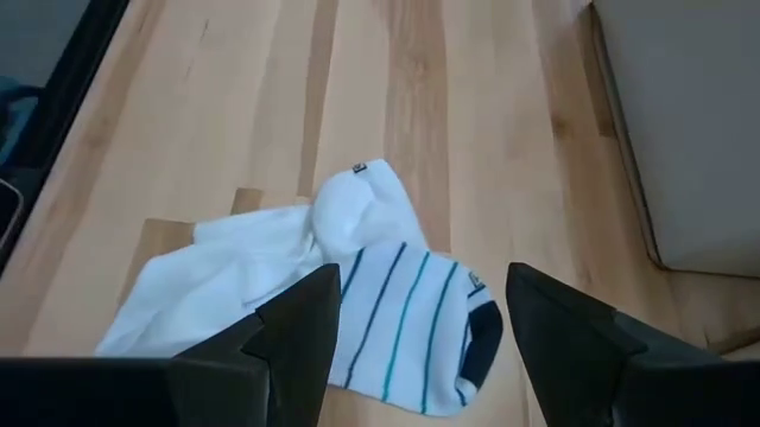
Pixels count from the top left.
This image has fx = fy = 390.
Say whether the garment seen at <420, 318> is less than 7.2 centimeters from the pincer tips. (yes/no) No
